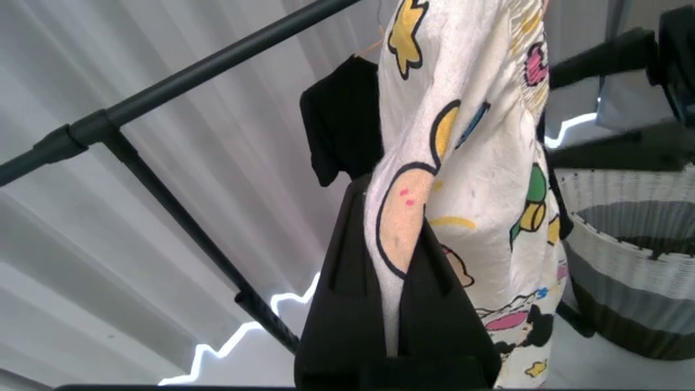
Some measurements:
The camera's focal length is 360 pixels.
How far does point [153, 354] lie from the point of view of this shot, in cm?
Point [153, 354] has a depth from the camera of 142.0 cm.
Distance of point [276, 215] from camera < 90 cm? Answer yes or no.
No.
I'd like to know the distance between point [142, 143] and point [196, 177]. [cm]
As the crow flies, point [142, 143] to point [196, 177] is 18.6 cm.
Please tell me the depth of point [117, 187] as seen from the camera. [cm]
From the lens, point [117, 187] is about 105.1 cm away.
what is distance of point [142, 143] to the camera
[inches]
Looking through the camera, point [142, 143] is about 40.2 in away.
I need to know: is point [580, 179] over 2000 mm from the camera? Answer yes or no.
No.
